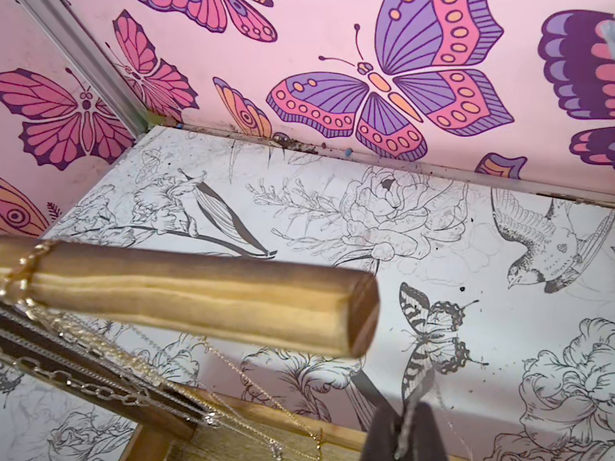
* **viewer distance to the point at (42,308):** 129 millimeters
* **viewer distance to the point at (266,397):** 363 millimeters
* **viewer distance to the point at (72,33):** 646 millimeters
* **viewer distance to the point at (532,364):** 285 millimeters
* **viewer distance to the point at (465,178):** 420 millimeters
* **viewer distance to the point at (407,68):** 379 millimeters
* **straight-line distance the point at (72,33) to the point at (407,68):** 501 millimeters
